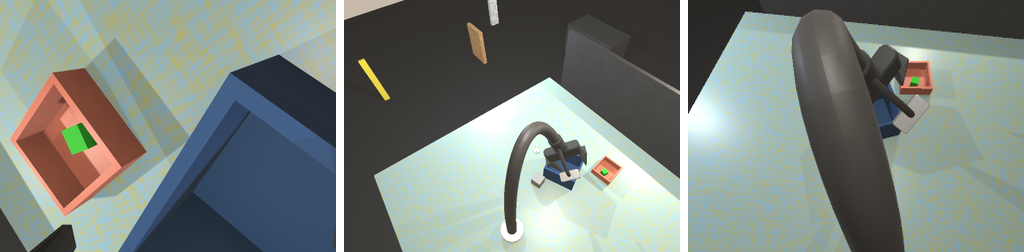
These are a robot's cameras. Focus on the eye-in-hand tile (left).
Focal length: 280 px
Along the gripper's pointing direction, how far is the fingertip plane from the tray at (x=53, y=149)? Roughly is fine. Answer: around 173 mm
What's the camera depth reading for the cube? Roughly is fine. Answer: around 236 mm
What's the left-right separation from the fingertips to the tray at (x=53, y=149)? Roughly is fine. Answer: left by 149 mm
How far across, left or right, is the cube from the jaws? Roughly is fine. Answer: left by 101 mm
